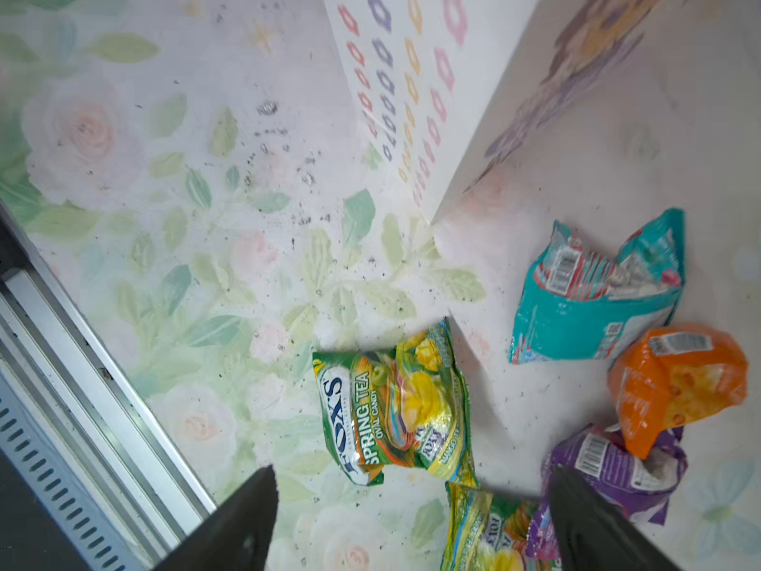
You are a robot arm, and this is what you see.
Input: Please report the left/right offset of the orange packet at <678, 377> from the gripper. I need it in meters.
Output: right: 0.220m
Input: Is the purple packet at <637, 484> inside 0.11m of the manipulator's finger tips?
Output: nope
Input: Quick sanity check: is the teal packet at <592, 300> closer than 0.3m to the end effector tips?
Output: yep
Input: does the gripper need to shift left to line up with the green packet at <395, 409>
Output: yep
Input: Question for the scene: gripper goes 0.1m ahead in its facing direction — is the green packet at <395, 409> still beyond it?
Output: yep
Input: Is the gripper going to be short of the orange packet at <678, 377> even after moving 0.35m in the direction it points?
Output: nope
